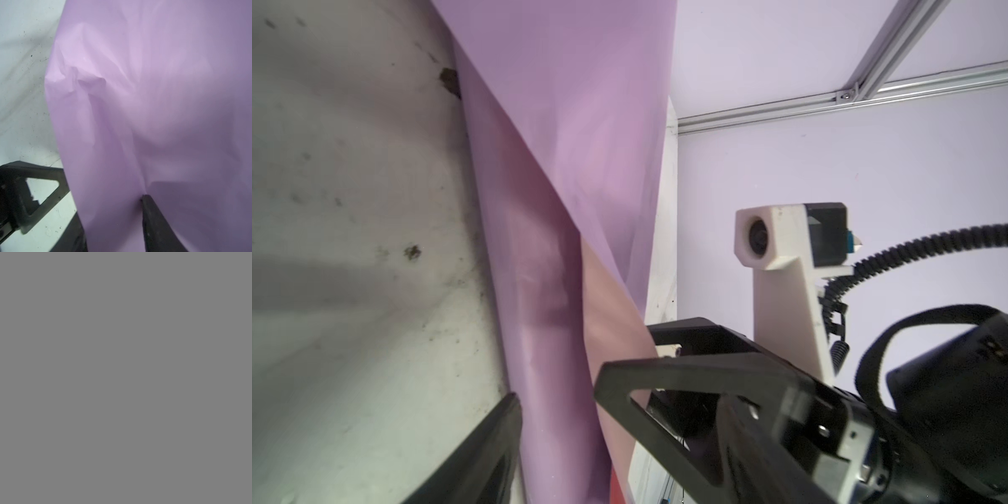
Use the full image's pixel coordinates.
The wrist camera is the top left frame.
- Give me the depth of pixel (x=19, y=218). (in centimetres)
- Looks like 13.3 centimetres.
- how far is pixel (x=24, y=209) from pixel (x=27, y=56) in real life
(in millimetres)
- The distance is about 232 millimetres.
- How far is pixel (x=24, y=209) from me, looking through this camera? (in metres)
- About 0.131 metres.
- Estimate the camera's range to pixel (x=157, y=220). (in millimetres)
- Approximately 73 millimetres.
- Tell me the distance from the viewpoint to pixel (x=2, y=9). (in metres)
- 0.278 metres or so.
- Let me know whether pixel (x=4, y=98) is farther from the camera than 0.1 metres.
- yep
